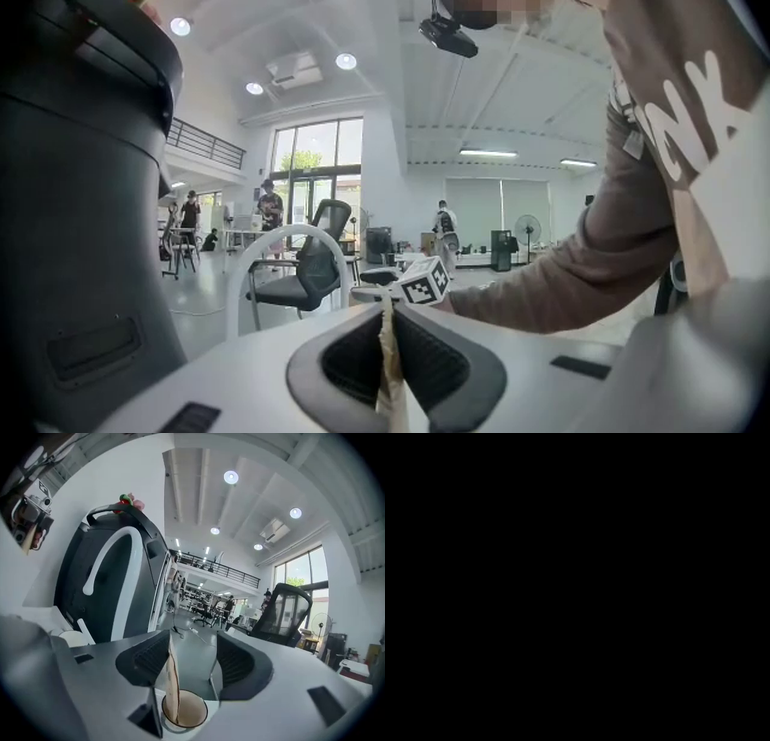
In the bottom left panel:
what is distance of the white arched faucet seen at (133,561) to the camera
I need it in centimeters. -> 11.0 centimeters
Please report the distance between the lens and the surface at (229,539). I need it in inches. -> 241.9 inches
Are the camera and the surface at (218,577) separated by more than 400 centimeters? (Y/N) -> Y
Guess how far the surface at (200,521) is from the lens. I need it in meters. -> 5.744 meters
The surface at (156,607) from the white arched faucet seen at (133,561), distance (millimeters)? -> 638 millimeters
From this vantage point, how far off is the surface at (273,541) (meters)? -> 4.138 meters
